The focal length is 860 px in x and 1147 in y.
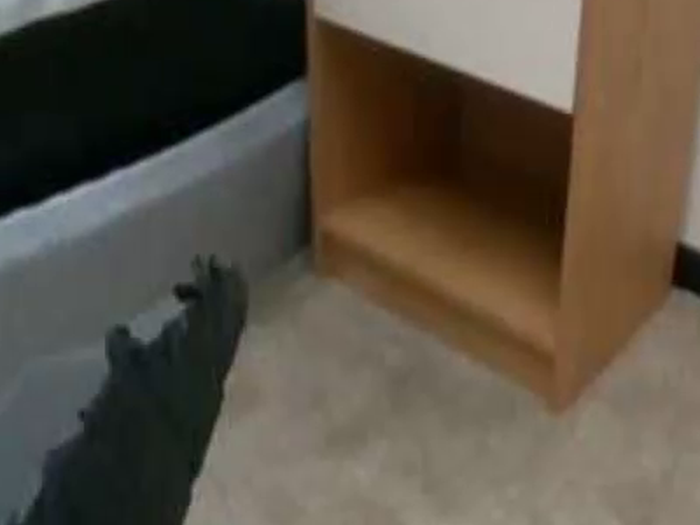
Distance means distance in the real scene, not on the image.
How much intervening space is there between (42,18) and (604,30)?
1.801 feet

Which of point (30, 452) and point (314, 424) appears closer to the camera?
point (30, 452)

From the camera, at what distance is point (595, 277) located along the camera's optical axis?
958 mm

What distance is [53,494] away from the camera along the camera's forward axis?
0.09m

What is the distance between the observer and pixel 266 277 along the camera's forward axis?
3.818ft

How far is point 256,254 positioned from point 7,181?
0.31 metres

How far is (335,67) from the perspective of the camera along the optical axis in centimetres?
111.2

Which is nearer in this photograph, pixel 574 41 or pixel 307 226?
pixel 574 41

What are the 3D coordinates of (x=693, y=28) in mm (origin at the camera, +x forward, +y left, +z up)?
(1006, -427, 221)

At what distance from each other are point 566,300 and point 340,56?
1.262 ft

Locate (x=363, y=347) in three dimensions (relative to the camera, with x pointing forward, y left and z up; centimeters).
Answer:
(107.1, -2.0, -7.9)

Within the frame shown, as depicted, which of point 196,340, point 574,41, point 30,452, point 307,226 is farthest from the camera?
point 307,226

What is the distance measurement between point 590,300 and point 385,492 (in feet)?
0.97

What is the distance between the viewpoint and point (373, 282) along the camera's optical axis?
44.70 inches

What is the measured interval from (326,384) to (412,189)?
0.31 m

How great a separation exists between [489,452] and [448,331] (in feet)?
0.56

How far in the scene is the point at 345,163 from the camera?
117.0 cm

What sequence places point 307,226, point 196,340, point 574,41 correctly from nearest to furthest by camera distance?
point 196,340, point 574,41, point 307,226

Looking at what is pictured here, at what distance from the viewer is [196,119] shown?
104.9 centimetres

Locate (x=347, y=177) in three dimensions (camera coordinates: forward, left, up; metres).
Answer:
(1.180, -0.002, 0.086)

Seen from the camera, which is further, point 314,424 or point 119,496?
point 314,424

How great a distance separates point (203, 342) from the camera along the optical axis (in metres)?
0.12

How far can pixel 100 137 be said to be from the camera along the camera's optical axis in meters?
0.97
